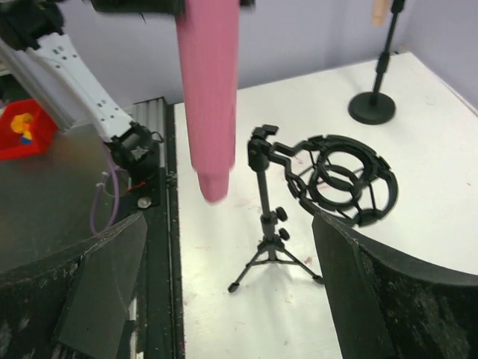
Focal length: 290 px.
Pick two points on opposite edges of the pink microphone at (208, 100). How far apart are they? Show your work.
Physical span ≈ 3.0 cm
Edges: (184, 100), (235, 101)
Apparent span = √((235 - 184)² + (101 - 100)²) = 51 px
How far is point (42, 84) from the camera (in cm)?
76.9
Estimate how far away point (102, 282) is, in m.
0.102
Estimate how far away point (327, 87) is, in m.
0.803
